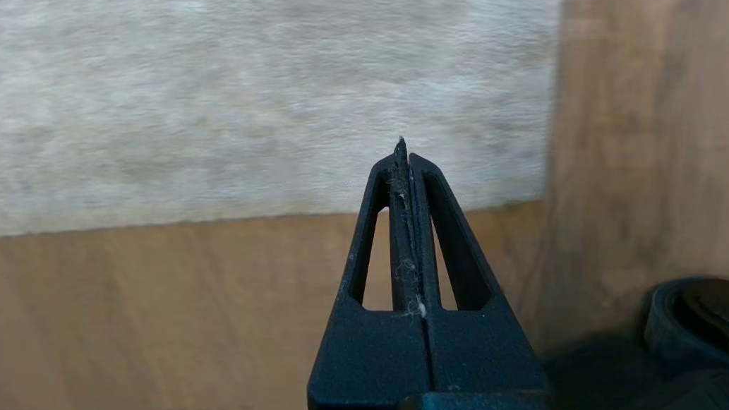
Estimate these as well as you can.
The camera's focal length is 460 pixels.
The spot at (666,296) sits 50.1 cm from the camera.
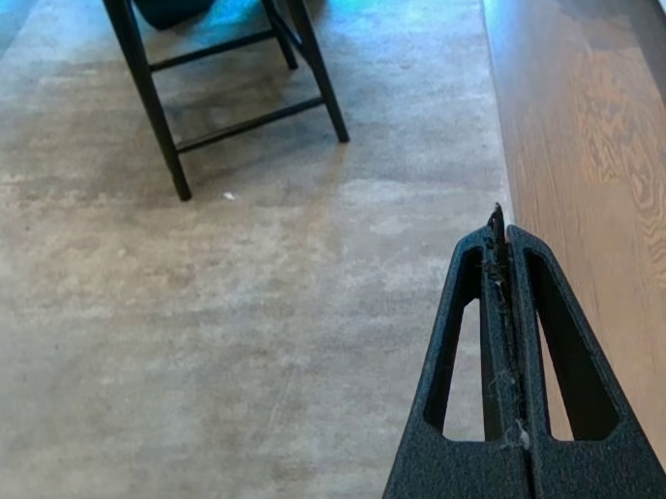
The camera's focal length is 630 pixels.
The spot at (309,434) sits 109.3 cm from the camera.
